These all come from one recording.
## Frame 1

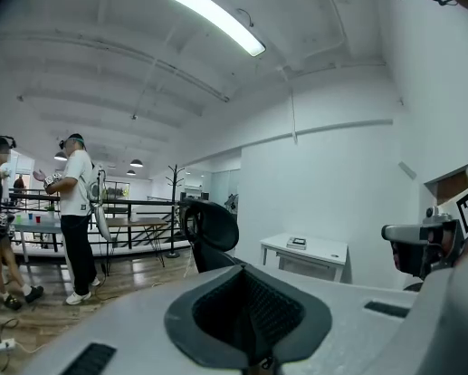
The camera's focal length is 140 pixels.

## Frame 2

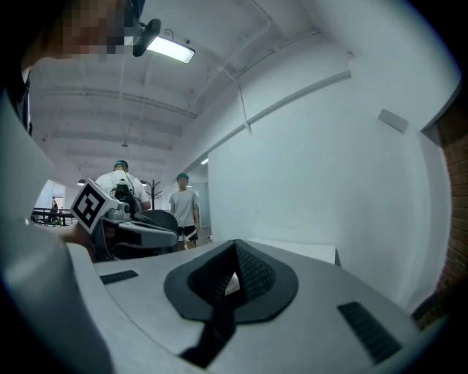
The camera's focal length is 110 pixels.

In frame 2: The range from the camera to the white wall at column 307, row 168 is 82 centimetres.
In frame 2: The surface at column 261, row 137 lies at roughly 116 centimetres from the camera.
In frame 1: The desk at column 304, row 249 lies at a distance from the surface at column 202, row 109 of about 417 centimetres.
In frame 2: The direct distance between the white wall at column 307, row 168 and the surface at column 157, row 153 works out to 547 centimetres.
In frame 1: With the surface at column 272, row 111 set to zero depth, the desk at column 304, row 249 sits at -98 centimetres.
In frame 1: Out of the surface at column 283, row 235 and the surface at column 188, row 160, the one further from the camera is the surface at column 188, row 160.
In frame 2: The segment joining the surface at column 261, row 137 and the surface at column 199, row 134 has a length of 167 centimetres.
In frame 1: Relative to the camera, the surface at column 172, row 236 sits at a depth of 239 centimetres.
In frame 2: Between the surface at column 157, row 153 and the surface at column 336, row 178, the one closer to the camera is the surface at column 336, row 178.
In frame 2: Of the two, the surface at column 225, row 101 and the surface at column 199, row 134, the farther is the surface at column 199, row 134.
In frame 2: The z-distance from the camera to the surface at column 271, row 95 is 101 centimetres.
